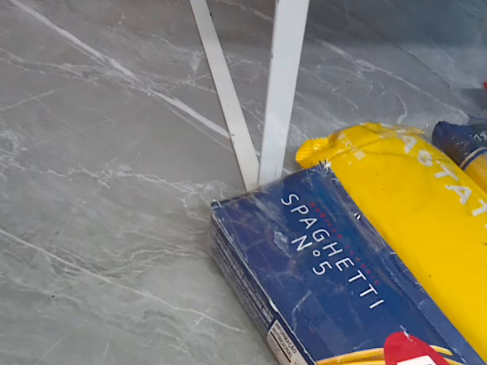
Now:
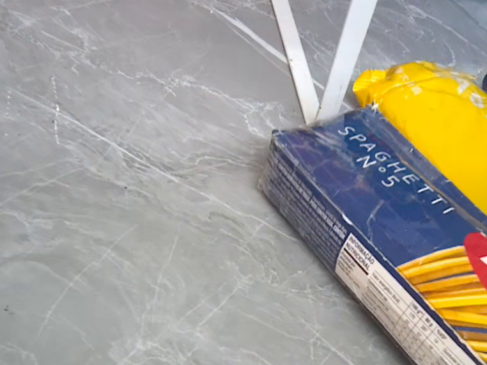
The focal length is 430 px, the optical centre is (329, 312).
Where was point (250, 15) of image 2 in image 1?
[190, 92]
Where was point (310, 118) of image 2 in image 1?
[252, 187]
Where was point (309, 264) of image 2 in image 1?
[253, 355]
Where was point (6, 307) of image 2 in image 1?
out of view
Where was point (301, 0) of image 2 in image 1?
[244, 70]
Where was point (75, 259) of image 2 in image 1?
out of view
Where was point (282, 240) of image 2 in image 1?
[224, 332]
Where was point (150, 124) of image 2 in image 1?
[82, 222]
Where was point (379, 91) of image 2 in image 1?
[322, 159]
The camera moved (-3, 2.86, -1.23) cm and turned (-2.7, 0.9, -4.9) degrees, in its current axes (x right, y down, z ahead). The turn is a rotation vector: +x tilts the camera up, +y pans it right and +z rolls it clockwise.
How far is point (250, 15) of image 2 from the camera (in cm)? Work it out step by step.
In image 1: (190, 92)
Lens distortion: small, but non-square pixels can throw off triangulation
Depth by eye ≈ 28.0 cm
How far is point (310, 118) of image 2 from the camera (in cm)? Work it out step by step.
In image 1: (252, 187)
Lens distortion: small, but non-square pixels can throw off triangulation
Depth by eye ≈ 25.6 cm
